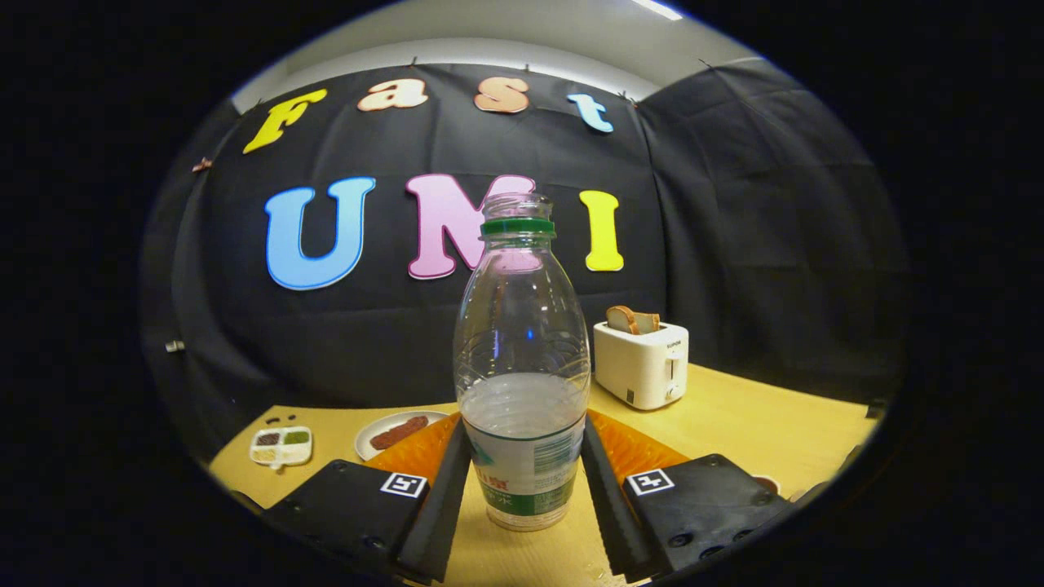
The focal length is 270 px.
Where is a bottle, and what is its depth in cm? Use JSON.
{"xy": [519, 337], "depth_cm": 9.7}
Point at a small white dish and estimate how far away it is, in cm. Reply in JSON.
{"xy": [378, 426], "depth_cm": 38.5}
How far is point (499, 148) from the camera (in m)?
0.640
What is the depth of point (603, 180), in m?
0.789
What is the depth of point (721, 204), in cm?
73.0
